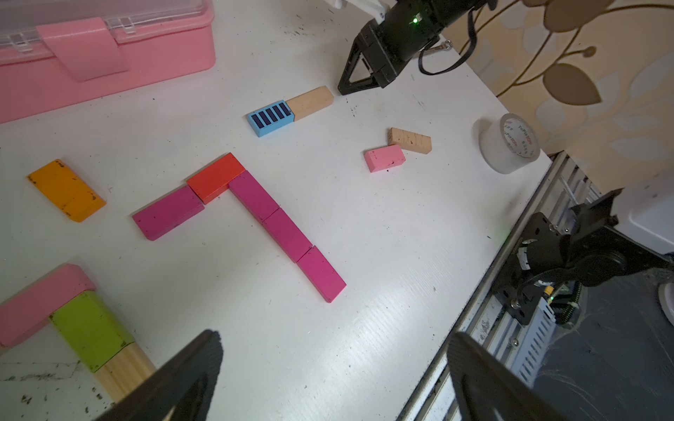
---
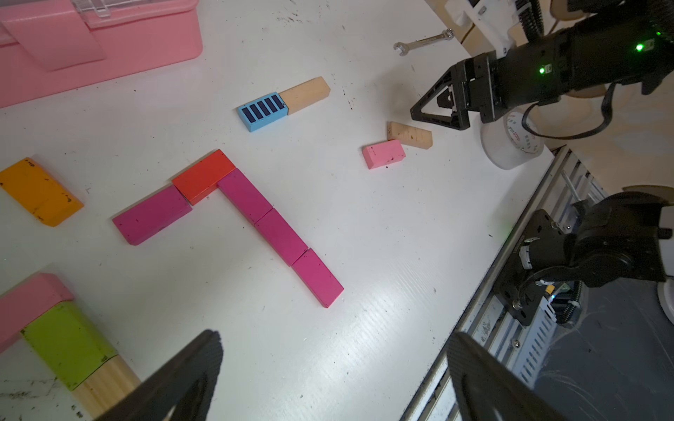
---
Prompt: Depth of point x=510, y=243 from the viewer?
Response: 38.0 centimeters

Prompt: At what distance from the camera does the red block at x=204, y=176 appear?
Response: 25.5 centimeters

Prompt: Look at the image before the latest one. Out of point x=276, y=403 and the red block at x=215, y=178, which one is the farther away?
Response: The red block at x=215, y=178

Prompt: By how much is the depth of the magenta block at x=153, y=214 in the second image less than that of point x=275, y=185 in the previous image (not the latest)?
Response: 7.4 centimeters

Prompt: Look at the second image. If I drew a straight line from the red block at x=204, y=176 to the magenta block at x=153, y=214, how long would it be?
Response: 5.8 centimeters

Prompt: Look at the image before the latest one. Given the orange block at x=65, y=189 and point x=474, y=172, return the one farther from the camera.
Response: Point x=474, y=172

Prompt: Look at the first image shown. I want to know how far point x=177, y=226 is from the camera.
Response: 25.8 centimeters

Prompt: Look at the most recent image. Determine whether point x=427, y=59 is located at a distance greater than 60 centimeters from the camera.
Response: No

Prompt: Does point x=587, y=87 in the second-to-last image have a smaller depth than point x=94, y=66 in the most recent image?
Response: No

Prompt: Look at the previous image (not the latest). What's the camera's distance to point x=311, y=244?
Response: 28.3 centimeters

